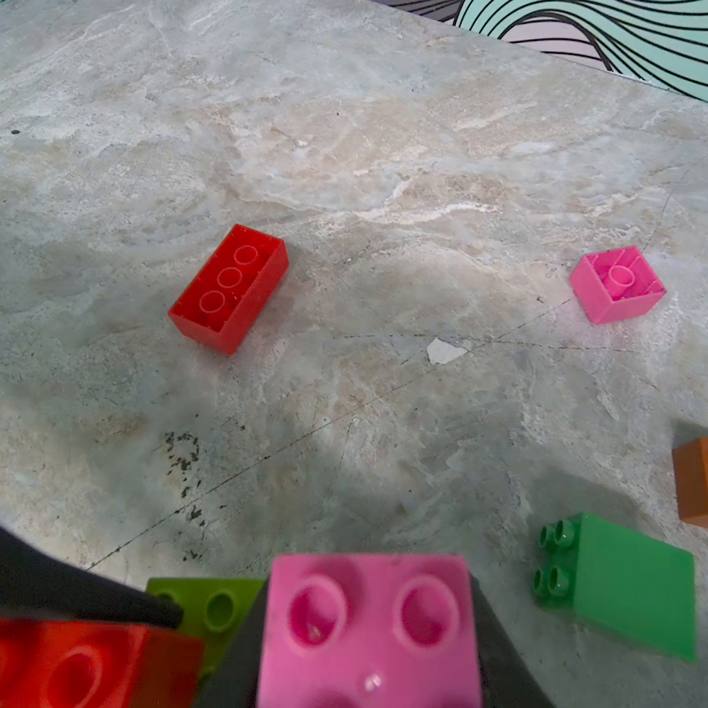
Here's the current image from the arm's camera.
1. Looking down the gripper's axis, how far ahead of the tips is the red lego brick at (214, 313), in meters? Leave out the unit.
0.122
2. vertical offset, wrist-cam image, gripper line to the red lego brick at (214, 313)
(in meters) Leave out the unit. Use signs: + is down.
-0.015
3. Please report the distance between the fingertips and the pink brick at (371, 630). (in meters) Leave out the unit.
0.043
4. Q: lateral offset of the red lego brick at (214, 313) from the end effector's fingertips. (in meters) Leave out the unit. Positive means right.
-0.074
